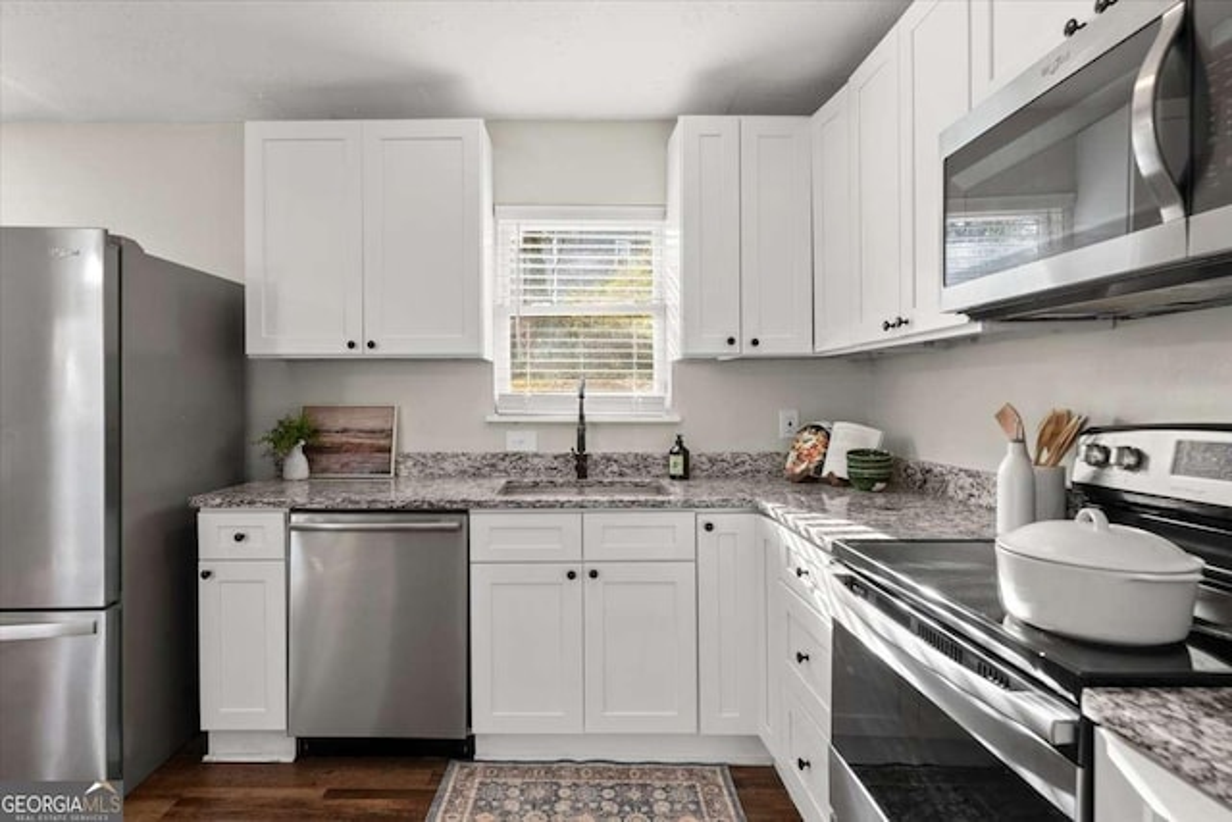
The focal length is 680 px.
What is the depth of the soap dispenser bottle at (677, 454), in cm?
280.5
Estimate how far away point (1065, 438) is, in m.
1.57
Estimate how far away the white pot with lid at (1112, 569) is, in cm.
86.8
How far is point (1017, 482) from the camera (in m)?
1.46
